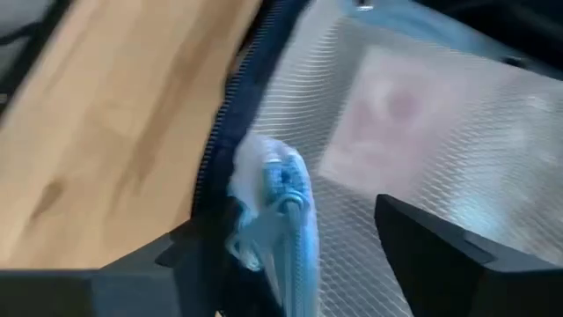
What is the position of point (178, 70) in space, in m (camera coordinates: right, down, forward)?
(-0.075, -0.064, 0.204)

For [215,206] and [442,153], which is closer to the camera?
[215,206]

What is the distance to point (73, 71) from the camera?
20.5 cm

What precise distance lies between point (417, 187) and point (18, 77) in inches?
11.05

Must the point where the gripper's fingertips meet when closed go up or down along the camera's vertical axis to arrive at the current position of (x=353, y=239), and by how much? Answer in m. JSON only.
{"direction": "down", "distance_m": 0.028}

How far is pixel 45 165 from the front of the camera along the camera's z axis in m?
0.185

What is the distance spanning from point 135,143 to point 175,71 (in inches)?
2.30

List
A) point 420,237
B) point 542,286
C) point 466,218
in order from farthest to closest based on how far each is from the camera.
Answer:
point 466,218 → point 420,237 → point 542,286

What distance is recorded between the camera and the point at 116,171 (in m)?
0.183

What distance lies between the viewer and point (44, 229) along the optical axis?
0.568 feet

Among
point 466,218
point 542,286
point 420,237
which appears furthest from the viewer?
point 466,218

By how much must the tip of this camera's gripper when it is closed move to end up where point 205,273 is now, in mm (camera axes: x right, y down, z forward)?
(-30, 11, -36)

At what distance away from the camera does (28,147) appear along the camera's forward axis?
7.42 inches

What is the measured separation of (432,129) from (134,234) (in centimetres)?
19.1

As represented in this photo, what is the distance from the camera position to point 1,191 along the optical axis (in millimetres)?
180

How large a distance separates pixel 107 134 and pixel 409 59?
0.208 meters

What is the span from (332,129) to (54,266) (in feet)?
0.612

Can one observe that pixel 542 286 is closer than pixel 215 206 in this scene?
Yes

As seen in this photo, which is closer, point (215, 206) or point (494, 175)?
point (215, 206)

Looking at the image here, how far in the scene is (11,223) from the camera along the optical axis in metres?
0.174

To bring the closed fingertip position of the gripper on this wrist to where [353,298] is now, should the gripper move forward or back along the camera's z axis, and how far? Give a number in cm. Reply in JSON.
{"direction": "forward", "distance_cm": 4.8}

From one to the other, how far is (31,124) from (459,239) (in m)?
0.252

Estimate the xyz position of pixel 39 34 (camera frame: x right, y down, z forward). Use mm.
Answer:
(-184, -94, 214)

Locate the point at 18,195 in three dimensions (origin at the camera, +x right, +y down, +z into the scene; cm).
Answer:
(-16.8, 2.3, 17.9)

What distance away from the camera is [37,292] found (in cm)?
3.5

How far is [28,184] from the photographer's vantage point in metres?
0.181

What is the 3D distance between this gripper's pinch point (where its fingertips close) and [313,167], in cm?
6.4
